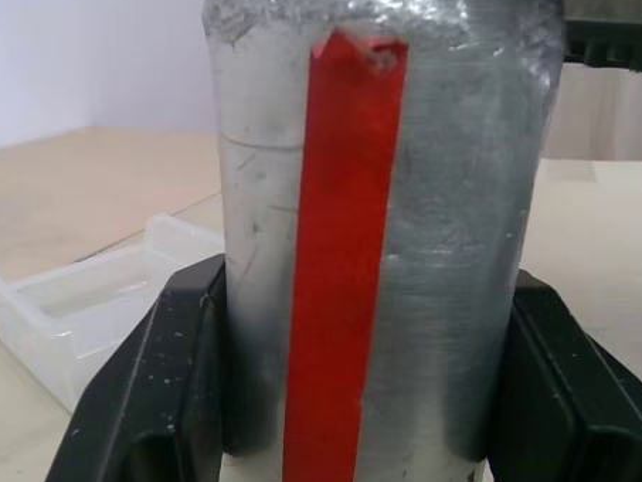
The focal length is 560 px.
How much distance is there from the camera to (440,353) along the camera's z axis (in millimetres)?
67

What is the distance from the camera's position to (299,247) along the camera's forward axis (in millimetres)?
60

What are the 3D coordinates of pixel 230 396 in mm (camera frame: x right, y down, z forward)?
(-13, 23, 80)

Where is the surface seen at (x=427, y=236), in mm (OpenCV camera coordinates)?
(11, 0, 61)

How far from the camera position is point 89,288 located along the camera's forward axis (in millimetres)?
286

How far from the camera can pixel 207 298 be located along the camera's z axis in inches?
2.99

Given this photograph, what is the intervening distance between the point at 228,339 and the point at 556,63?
5.4cm

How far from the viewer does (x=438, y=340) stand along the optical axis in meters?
0.07

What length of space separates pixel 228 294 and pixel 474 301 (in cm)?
3.2

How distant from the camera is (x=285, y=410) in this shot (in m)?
0.07

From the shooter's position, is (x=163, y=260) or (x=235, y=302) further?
(x=163, y=260)

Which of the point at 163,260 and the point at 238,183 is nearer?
the point at 238,183

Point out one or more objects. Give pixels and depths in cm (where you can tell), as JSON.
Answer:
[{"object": "box", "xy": [98, 311]}, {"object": "jar", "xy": [381, 255], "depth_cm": 6.0}]

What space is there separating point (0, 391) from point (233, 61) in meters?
0.22

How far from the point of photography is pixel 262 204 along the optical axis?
0.07 m

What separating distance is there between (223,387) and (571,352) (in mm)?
47

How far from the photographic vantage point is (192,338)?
69mm

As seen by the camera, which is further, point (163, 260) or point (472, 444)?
point (163, 260)
